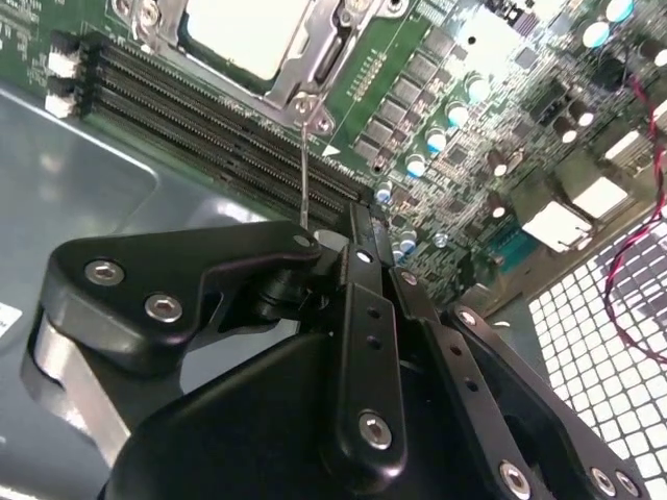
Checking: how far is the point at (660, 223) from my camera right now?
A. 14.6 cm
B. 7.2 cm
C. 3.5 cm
A
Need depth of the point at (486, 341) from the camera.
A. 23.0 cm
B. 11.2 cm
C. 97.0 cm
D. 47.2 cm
B
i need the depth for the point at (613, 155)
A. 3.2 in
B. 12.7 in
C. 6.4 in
C
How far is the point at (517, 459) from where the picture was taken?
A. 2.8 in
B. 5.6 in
A
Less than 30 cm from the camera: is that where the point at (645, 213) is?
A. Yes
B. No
A
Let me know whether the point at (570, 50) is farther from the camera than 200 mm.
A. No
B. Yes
A
